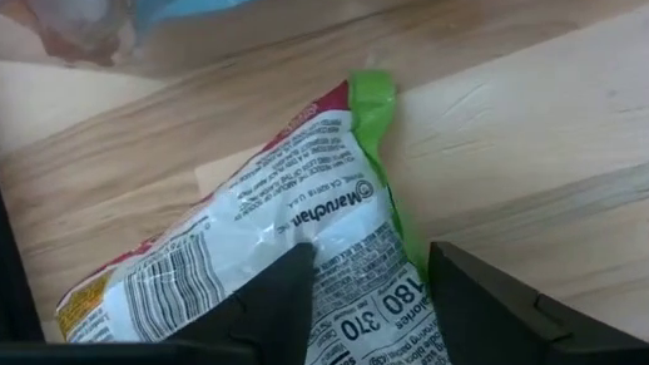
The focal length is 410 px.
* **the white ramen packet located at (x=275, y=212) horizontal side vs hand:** left
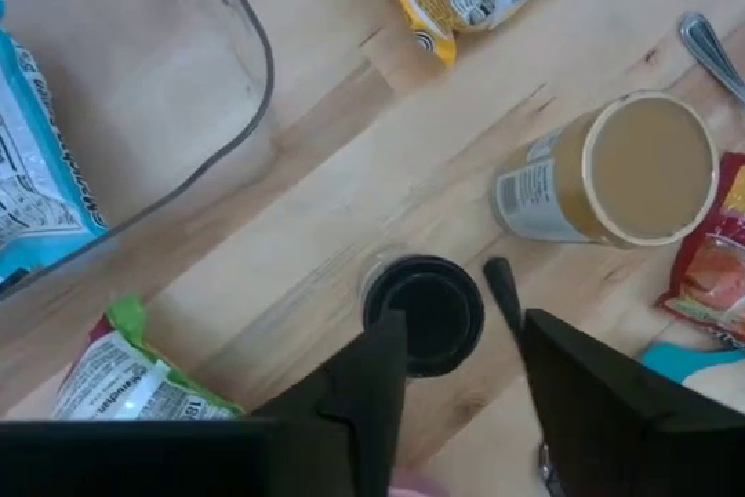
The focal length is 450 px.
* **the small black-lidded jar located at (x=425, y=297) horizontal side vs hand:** left
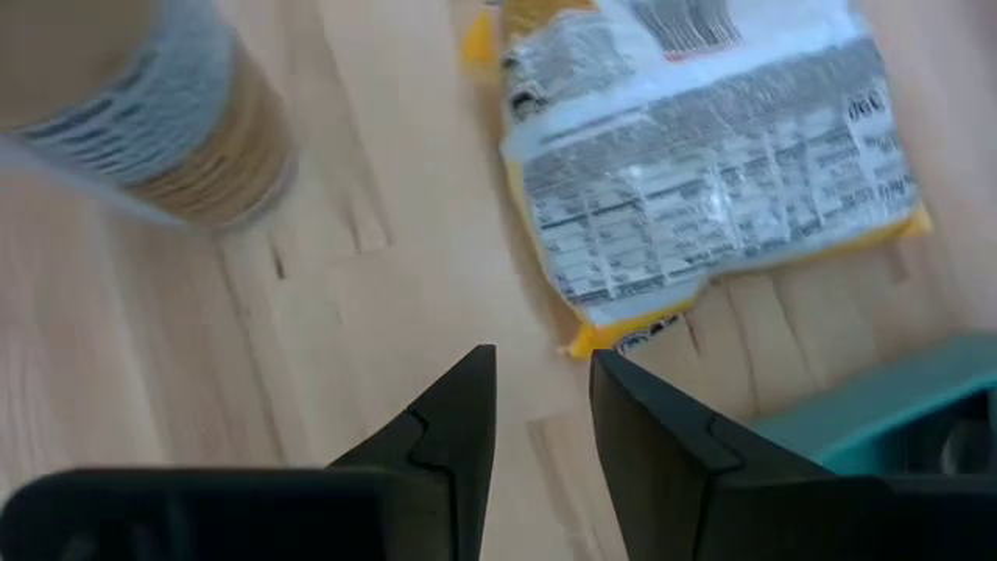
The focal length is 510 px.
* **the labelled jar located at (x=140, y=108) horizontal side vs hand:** left
